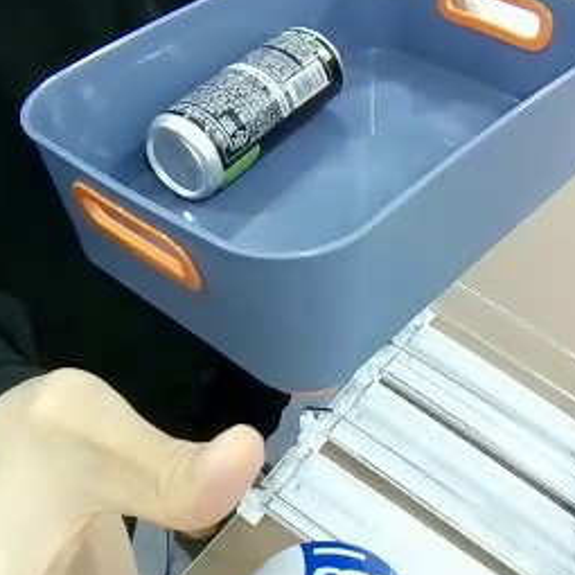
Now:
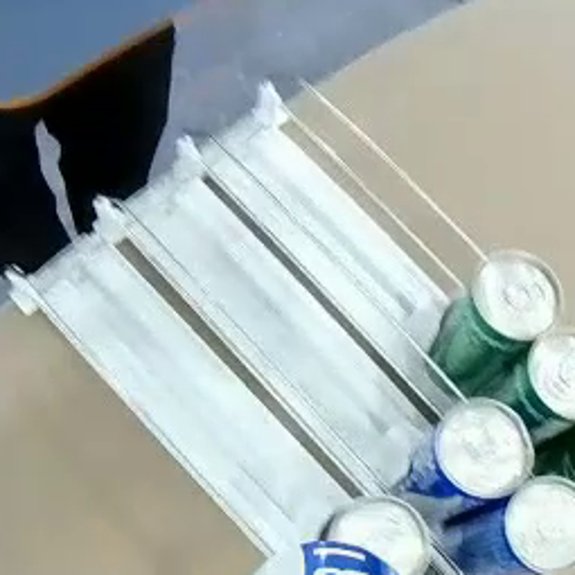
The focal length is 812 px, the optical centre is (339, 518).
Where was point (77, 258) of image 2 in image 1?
[290, 471]
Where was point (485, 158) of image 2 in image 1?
out of view
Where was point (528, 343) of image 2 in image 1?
out of view
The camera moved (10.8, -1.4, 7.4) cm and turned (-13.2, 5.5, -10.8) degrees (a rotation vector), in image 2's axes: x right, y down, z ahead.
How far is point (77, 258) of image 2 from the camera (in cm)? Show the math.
Same point in image 1: (290, 471)
Lens distortion: too large to triangulate
Estimated depth ≈ 53.5 cm
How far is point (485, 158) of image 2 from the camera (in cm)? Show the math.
Same point in image 1: out of view, so can't triangulate
Estimated depth ≈ 58.8 cm
